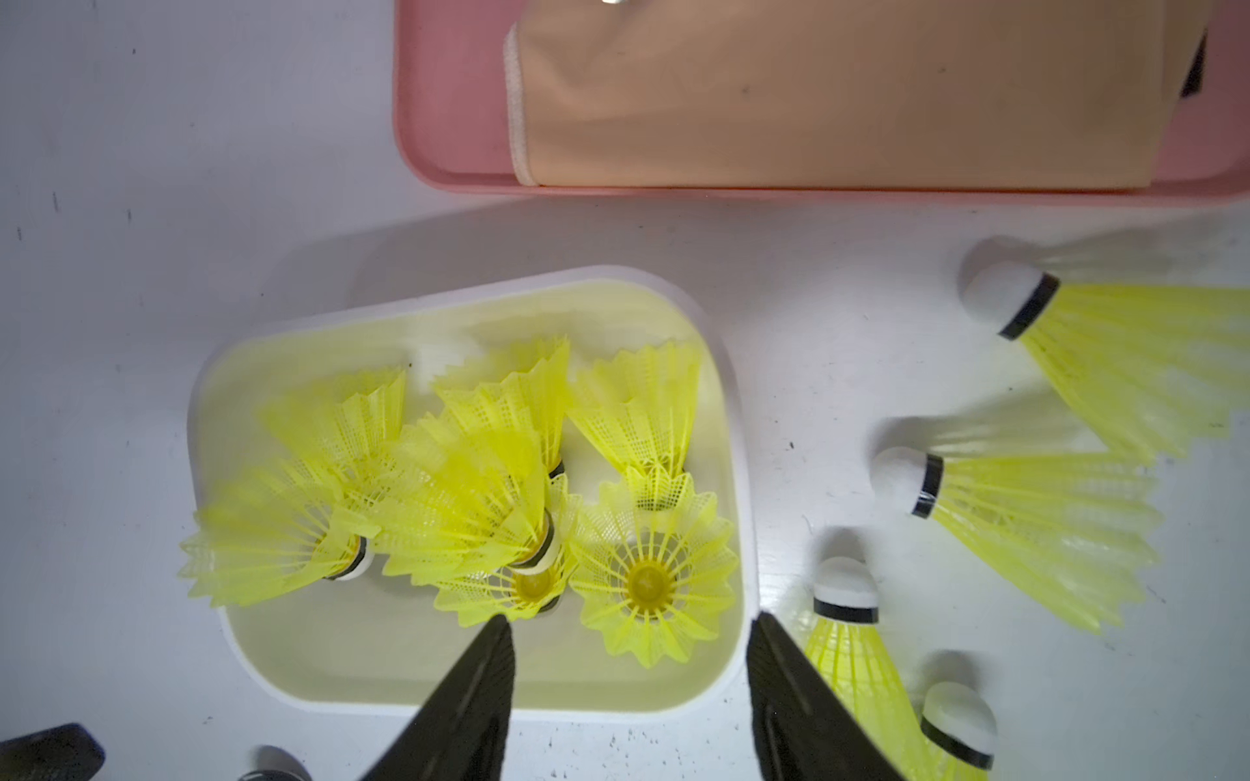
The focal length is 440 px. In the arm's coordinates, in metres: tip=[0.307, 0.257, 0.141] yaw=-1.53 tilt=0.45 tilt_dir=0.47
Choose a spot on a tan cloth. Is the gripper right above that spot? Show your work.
Tan cloth: pixel (811, 101)
Where the gripper would land: (663, 520)
Offset right in the image ≈ 0.057 m
Offset up in the image ≈ 0.161 m
Image right, in the arm's axes = (cos(yaw), sin(yaw)) = (cos(-1.53), sin(-1.53)) = (0.041, -0.999)
Image up, in the arm's axes = (-sin(yaw), cos(yaw)) = (0.999, 0.041)
Move = offset right × image right + offset up × image up = 0.057 × (0.041, -0.999) + 0.161 × (0.999, 0.041) = (0.163, -0.050) m
New position = tip + move = (0.307, 0.257) + (0.163, -0.050) = (0.470, 0.207) m
Distance to move = √(0.163² + (-0.050)²) = 0.170 m
Lined up (within 0.02 m)? 0.170 ≥ 0.02, so no
